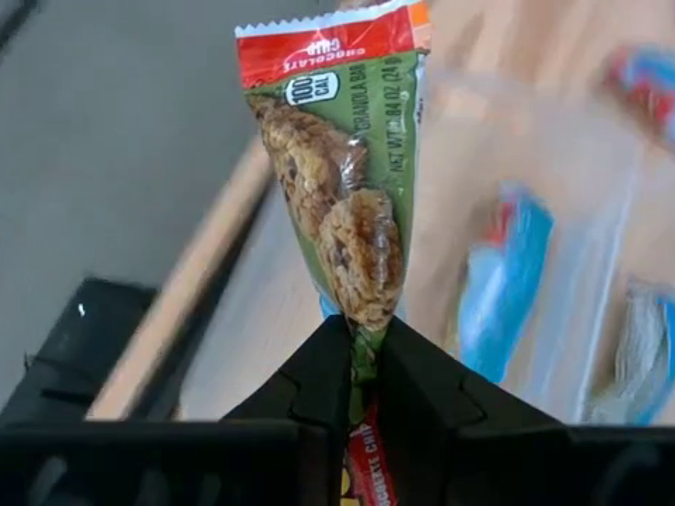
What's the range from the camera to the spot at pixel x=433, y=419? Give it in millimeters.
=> 64 mm
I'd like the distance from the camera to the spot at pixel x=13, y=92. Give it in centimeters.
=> 134.1 cm
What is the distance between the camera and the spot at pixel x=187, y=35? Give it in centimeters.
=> 135.3 cm
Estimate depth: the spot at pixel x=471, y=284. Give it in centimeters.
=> 24.8 cm
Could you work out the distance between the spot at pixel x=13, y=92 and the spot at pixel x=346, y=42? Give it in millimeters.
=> 1648 mm
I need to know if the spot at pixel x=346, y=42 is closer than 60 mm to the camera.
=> no
